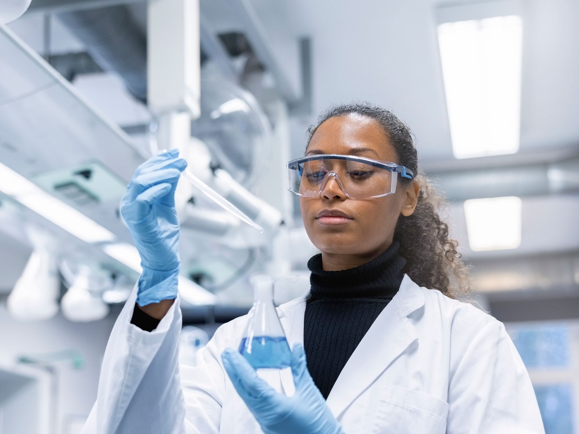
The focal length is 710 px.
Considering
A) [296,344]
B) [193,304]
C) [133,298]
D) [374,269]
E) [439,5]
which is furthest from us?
[193,304]

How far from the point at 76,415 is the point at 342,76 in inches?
152

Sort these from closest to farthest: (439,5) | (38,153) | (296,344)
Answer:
(296,344) < (38,153) < (439,5)

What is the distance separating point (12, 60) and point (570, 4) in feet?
8.01

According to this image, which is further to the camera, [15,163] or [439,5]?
[439,5]

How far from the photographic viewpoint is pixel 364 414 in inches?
44.3

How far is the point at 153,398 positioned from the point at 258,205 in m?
1.73

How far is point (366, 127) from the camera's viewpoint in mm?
1320

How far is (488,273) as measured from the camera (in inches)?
271

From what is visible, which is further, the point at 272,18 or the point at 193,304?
the point at 193,304

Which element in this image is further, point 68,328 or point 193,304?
point 68,328

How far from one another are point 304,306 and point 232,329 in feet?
0.48

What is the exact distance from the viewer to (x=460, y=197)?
4435mm

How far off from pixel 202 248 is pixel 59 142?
149 centimetres

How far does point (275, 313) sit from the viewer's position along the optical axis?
1.03 m

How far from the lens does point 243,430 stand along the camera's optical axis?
1182 mm

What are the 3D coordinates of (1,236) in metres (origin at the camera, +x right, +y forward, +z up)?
(-2.14, 5.27, -0.15)

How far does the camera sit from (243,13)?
2.68m

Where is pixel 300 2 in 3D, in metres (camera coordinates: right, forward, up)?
(0.05, 3.10, 0.93)

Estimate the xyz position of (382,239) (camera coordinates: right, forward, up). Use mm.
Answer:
(168, 1292, -41)

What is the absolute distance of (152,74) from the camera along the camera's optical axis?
2127 millimetres

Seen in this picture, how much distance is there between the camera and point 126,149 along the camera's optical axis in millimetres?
2375

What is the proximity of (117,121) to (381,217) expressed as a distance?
2938 mm
